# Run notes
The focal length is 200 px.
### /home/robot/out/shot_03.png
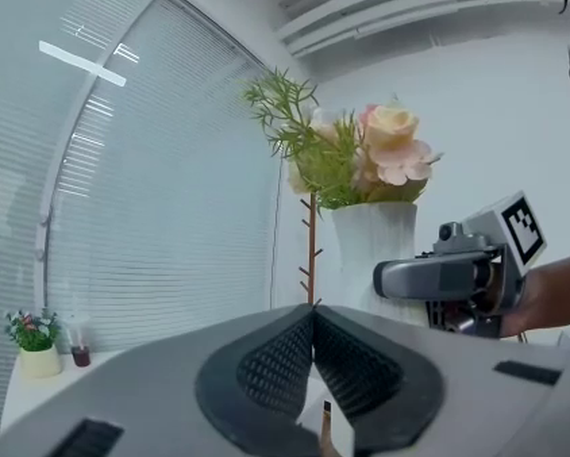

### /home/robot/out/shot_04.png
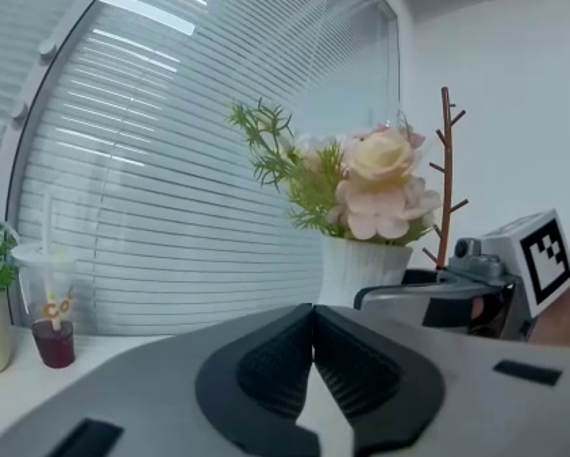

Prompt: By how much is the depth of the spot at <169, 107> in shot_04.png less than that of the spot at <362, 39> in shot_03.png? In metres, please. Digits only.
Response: 0.990

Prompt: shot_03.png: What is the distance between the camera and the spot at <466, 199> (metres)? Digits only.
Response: 0.885

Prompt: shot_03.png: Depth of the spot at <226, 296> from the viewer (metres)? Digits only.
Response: 1.055

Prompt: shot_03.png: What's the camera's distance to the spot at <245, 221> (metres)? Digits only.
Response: 1.143

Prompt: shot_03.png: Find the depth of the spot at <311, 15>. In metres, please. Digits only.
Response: 1.023

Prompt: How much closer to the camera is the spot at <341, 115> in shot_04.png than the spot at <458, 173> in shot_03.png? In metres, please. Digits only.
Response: 0.294

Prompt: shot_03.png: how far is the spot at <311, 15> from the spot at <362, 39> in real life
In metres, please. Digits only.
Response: 0.643

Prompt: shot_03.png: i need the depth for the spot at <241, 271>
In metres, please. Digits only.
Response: 1.127

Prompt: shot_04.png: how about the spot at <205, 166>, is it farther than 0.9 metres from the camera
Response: no

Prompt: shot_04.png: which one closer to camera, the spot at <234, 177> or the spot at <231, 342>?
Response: spot at <231, 342>

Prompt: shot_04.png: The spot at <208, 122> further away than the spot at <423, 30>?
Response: no

